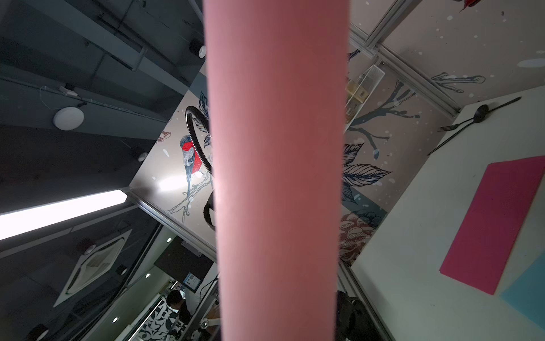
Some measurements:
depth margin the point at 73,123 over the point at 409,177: 109 cm
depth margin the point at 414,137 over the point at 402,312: 31 cm
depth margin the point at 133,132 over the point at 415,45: 214 cm
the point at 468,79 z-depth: 64 cm
